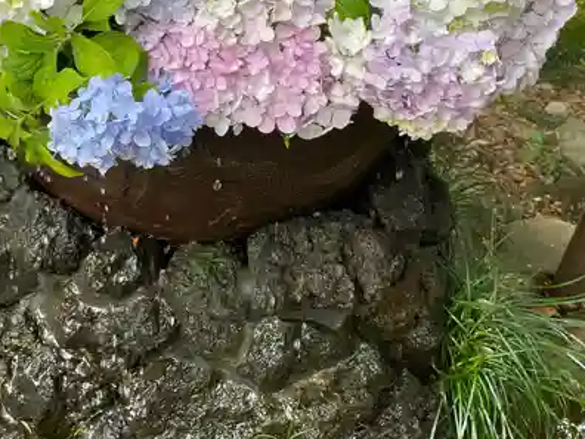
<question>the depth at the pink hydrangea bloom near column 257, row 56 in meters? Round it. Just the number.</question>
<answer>1.3</answer>
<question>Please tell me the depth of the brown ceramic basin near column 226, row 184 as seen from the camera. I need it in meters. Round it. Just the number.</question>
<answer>1.4</answer>
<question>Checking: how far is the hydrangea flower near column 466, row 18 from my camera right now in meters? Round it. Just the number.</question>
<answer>1.2</answer>
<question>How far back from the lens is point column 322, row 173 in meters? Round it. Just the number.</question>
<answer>1.4</answer>
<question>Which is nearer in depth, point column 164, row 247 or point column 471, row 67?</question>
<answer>point column 471, row 67</answer>
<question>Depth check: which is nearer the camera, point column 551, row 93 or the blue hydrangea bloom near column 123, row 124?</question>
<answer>blue hydrangea bloom near column 123, row 124</answer>
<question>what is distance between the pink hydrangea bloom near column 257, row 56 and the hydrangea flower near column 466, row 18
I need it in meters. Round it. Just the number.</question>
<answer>0.2</answer>
